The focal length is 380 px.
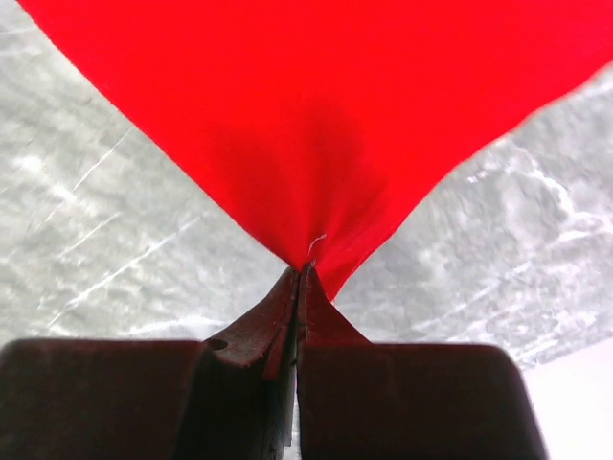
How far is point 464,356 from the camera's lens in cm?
3.3

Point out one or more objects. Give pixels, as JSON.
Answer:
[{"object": "cloth", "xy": [316, 115]}]

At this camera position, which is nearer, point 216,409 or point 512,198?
point 216,409

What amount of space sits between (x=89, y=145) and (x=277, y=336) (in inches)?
4.09

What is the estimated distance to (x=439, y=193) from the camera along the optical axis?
179 millimetres

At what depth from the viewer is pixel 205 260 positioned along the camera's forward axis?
0.591 feet

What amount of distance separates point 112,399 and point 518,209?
8.23 inches

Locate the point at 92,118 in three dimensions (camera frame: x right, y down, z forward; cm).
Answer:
(-7.6, -3.7, 12.7)

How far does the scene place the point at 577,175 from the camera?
0.619ft

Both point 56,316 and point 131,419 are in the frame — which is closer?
point 131,419

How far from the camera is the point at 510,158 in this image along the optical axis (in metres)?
0.173

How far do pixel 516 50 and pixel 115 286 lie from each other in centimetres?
19.7

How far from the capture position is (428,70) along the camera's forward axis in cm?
13.3

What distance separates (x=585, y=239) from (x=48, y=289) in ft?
0.964

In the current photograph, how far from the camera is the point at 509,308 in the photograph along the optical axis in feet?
0.861

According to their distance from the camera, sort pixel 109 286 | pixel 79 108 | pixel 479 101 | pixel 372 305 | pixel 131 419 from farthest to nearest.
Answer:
pixel 372 305
pixel 109 286
pixel 479 101
pixel 79 108
pixel 131 419

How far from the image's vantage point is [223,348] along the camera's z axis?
7.1 centimetres

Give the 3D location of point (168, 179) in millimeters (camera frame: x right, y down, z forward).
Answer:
(-58, -19, 148)
